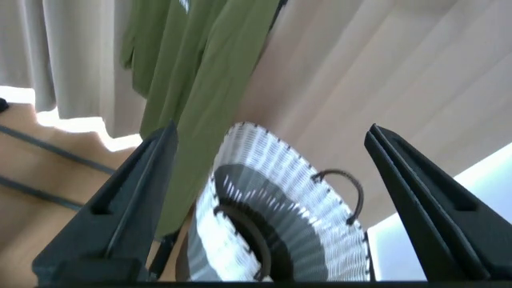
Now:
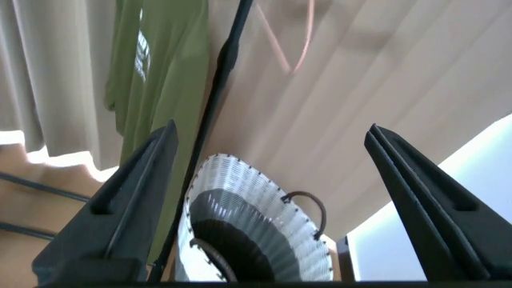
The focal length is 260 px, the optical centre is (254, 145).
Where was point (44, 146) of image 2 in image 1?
[55, 107]
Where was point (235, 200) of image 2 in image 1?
[257, 178]
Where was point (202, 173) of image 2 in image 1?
[227, 141]
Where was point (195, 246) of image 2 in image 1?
[220, 214]
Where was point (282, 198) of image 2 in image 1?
[312, 177]
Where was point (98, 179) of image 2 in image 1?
[111, 149]
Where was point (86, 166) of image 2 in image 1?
[98, 133]
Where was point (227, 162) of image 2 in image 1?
[253, 132]
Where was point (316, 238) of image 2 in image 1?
[349, 223]
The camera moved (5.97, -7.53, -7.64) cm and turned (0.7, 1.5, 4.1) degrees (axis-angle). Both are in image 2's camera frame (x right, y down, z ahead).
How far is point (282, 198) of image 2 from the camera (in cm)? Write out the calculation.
Match in image 1: (312, 177)
Lens distortion: small
Without the rotation = (312, 177) rotated by (-0.7, -1.5, -4.1) degrees = (307, 176)
Disparity in x = 307 - 282 = 25 px
Pixels from centre = 307 - 254 = 53 px
Depth = (focal length · move right - pixels from centre · move ahead) / disparity = (260 · 5.97 - 53 · (-7.64)) / 25 = (1552.2 - (-404.92)) / 25 = 1957.12 / 25 = 78.3 cm
